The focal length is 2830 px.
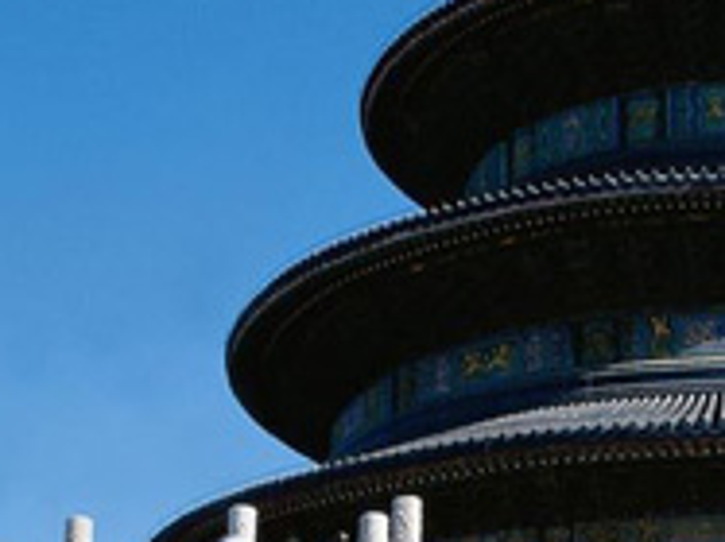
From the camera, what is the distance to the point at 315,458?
1420 inches

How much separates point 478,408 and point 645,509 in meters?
3.10

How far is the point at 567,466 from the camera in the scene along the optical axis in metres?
26.6

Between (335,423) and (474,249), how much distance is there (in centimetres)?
481

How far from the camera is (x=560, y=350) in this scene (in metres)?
30.0

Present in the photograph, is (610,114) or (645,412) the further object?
(610,114)

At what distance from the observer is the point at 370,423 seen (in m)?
31.9

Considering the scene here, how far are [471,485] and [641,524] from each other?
171 cm

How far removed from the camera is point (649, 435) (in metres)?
26.1

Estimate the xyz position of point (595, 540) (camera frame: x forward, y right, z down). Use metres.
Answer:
(27.52, 2.25, 2.62)

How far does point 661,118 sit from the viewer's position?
3248 centimetres

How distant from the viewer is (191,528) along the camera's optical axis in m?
30.0

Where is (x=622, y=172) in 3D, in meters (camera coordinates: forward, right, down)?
(31.88, 2.92, -1.11)

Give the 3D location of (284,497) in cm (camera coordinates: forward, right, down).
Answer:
(2831, -76, 224)

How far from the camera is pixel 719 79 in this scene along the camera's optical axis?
32.5m

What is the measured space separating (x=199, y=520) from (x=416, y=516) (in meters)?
7.91

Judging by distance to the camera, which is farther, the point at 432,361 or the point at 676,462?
the point at 432,361

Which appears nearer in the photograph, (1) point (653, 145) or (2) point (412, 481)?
(2) point (412, 481)

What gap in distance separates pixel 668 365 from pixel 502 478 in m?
2.87

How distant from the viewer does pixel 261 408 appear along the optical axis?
35180 millimetres

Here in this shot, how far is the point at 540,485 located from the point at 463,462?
0.93 metres
